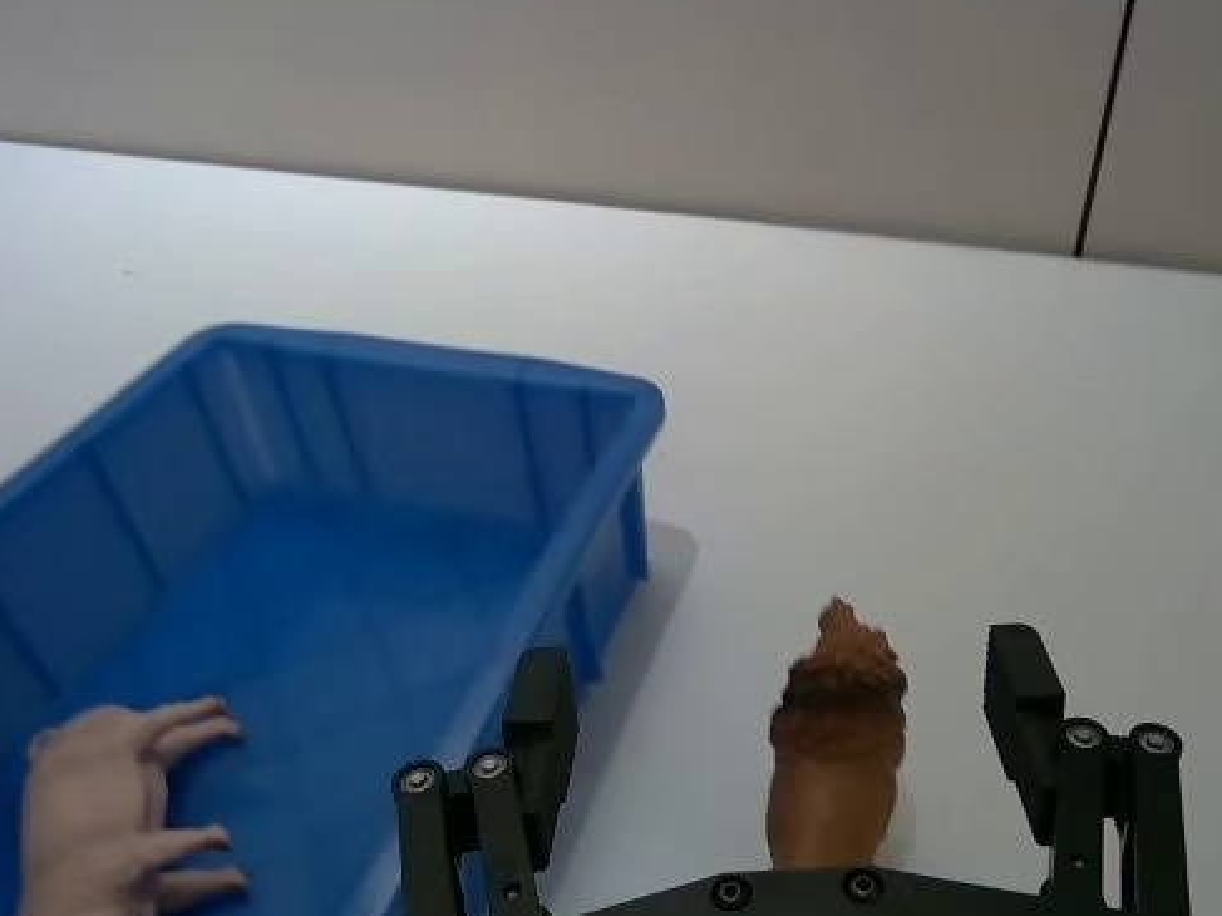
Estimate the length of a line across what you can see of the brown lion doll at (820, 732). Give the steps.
True size ≈ 3.3 cm
Edges: (771, 731), (904, 736)
Size in pixels = √((904 − 771)² + (736 − 731)²) = 133 px
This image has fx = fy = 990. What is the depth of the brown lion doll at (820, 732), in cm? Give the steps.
Distance = focal length × true size / size in pixels = 990 × 3.3 / 133 = 24.6 cm
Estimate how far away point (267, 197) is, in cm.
59.9
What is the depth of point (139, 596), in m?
0.330
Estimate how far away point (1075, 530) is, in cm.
37.6
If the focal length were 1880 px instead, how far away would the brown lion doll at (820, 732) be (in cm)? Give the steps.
Distance = focal length × true size / size in pixels = 1880 × 3.3 / 133 = 46.6 cm
